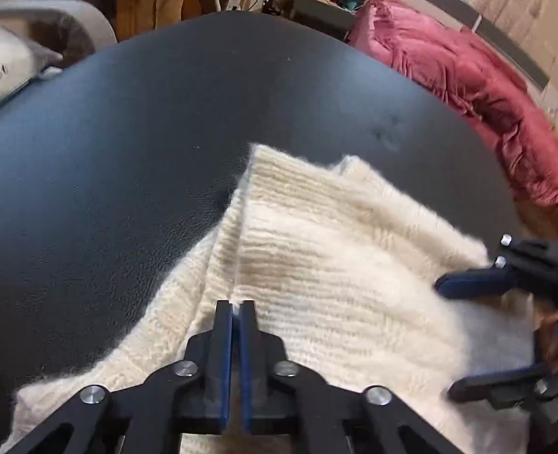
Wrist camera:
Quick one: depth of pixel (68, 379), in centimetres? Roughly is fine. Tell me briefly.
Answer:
Maybe 10 cm.
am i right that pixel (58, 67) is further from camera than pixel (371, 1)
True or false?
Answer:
false
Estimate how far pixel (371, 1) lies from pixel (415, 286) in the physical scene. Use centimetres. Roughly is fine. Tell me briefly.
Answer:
Around 234 cm.
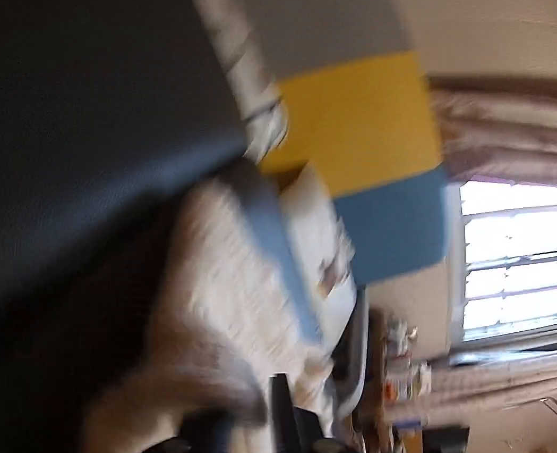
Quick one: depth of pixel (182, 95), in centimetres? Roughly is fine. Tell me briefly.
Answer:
Maybe 24 cm.
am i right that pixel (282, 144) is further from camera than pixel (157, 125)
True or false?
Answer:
true
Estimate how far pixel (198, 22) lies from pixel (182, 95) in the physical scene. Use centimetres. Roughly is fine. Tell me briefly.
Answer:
Around 13 cm.
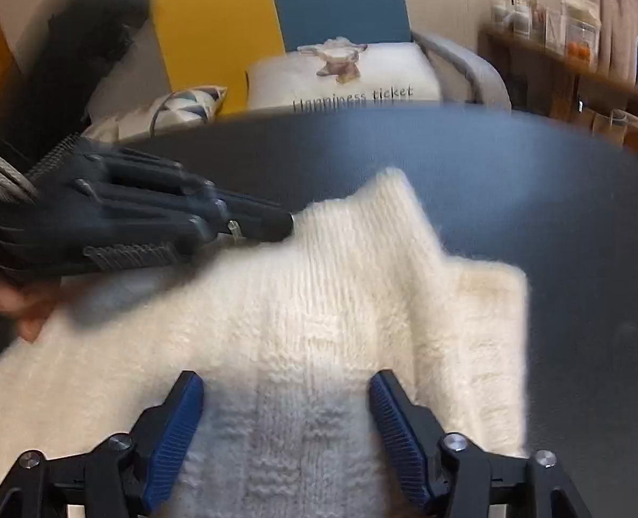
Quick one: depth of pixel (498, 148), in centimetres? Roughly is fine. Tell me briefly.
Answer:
Maybe 27 cm.
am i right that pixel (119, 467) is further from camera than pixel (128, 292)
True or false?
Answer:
false
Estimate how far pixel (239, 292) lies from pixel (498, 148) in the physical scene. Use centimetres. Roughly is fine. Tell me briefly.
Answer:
Around 27 cm.
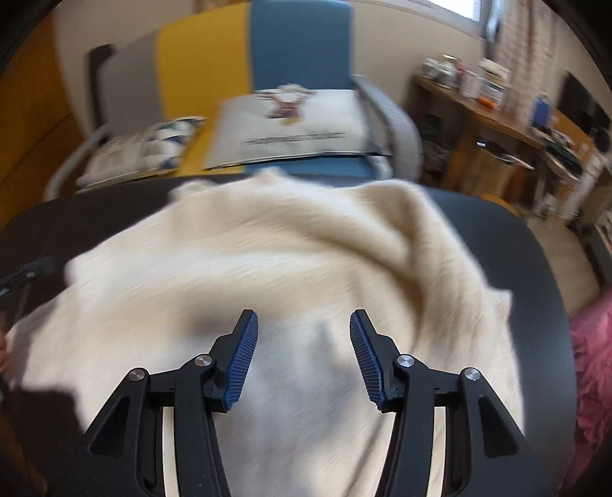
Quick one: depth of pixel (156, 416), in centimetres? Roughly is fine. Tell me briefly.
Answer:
Maybe 7 cm.
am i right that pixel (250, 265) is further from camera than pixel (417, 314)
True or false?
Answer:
true
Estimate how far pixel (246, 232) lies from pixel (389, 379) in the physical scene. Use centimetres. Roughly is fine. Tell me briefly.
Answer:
Around 19 cm.
